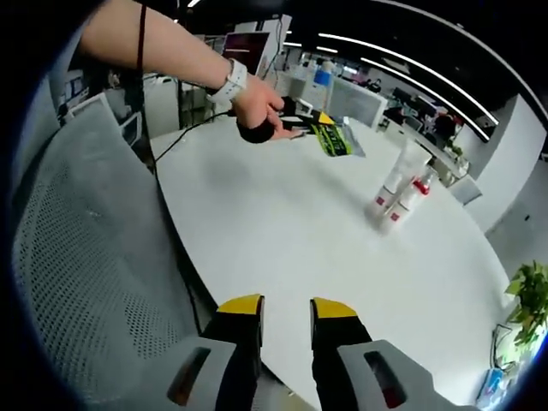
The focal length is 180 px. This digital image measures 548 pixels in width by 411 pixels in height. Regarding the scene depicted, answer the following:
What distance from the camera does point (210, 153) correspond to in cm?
38.6

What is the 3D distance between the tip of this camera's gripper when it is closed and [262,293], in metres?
0.106

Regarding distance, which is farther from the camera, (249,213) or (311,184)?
(311,184)

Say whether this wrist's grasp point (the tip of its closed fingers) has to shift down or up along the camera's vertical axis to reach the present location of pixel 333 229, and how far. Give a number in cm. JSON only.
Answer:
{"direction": "up", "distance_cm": 2.9}

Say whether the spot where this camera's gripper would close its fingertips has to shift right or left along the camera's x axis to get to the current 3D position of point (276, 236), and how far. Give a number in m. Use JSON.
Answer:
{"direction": "left", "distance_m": 0.025}

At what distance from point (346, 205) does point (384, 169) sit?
0.335 metres

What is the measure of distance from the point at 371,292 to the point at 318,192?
0.736 feet

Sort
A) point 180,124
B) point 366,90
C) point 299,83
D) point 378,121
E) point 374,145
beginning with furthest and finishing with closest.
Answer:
point 299,83, point 180,124, point 378,121, point 366,90, point 374,145

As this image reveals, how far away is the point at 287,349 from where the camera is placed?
6.73 inches

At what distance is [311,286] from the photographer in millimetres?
236

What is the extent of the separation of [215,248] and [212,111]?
6.589ft

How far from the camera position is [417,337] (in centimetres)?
19.4

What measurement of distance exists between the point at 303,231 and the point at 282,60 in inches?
162.38

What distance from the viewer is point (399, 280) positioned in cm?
27.1

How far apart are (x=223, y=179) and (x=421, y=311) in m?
0.465

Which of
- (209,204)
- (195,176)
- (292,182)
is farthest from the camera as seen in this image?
(292,182)

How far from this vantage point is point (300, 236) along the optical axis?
288mm

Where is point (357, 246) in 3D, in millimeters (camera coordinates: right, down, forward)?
(128, 56, 302)

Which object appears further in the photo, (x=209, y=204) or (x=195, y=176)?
(x=195, y=176)

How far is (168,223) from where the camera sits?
25.5 centimetres

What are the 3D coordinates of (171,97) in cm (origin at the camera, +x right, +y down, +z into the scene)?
(-107.5, -111.2, 118.1)

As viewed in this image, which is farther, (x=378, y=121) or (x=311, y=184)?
(x=378, y=121)

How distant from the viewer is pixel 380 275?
27.1 centimetres

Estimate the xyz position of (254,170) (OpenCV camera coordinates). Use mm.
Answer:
(-66, -94, 374)

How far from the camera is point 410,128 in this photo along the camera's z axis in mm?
2314

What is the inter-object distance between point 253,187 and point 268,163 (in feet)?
0.317

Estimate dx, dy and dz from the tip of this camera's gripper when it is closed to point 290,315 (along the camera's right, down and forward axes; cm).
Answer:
(-0.5, 7.1, 7.5)
